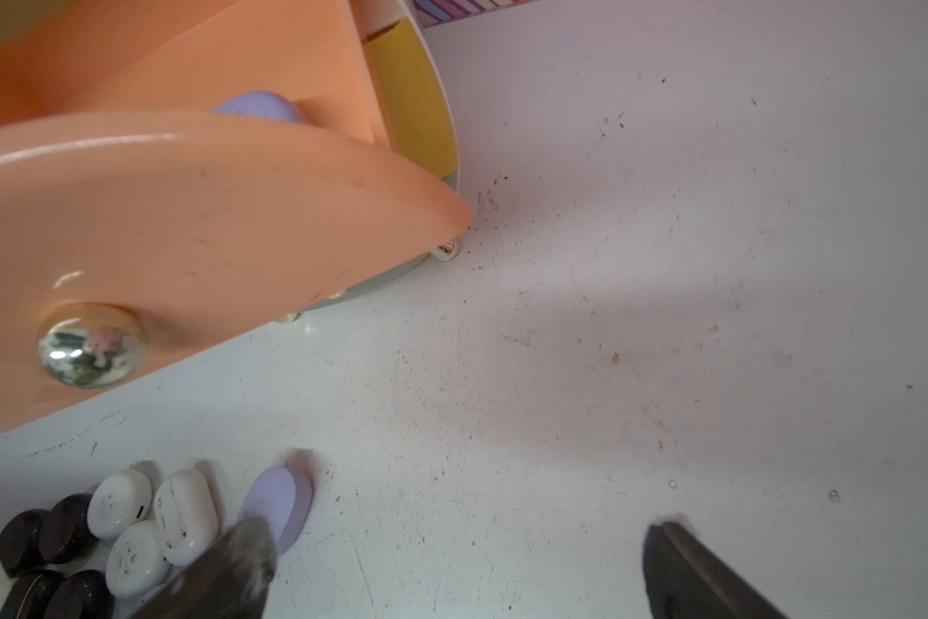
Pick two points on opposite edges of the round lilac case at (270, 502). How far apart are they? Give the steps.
True size ≈ 4.5 cm
Edges: (249, 491), (304, 521)
Size in the image = sqrt((304 - 249)^2 + (521 - 491)^2) = 63 px
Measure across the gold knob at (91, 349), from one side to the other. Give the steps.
True size ≈ 2.2 cm
Edges: (88, 389), (96, 304)
Size in the image = sqrt((96 - 88)^2 + (389 - 304)^2) = 85 px
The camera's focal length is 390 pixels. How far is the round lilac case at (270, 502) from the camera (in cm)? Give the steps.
Distance from the camera = focal length * true size / size in the image = 390 * 4.5 / 63 = 27.9 cm
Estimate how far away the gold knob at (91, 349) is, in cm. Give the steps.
Distance from the camera = focal length * true size / size in the image = 390 * 2.2 / 85 = 10.1 cm
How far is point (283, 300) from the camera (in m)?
0.13
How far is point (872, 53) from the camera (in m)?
0.30
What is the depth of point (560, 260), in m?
0.30
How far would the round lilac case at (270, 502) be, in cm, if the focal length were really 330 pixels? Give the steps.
Distance from the camera = focal length * true size / size in the image = 330 * 4.5 / 63 = 23.6 cm
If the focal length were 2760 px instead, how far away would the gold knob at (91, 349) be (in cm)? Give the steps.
Distance from the camera = focal length * true size / size in the image = 2760 * 2.2 / 85 = 71.4 cm
